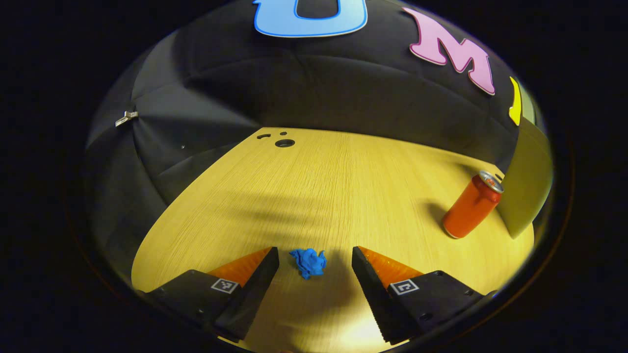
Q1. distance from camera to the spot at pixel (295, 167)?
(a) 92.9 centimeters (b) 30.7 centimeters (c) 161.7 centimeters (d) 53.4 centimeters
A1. b

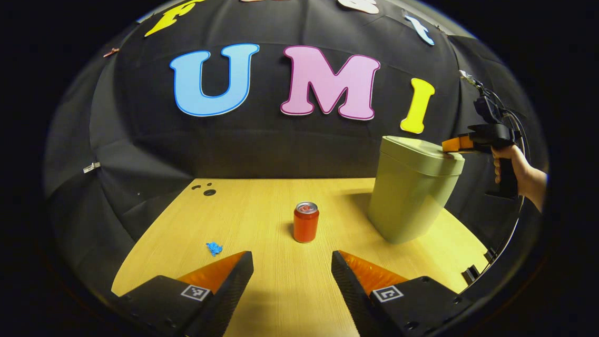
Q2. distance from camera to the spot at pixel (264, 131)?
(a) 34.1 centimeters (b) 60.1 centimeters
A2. b

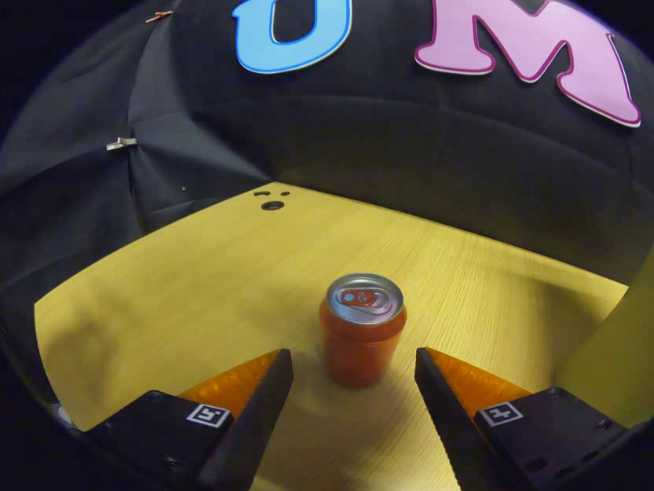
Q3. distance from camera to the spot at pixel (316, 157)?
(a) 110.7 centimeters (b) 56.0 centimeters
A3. b

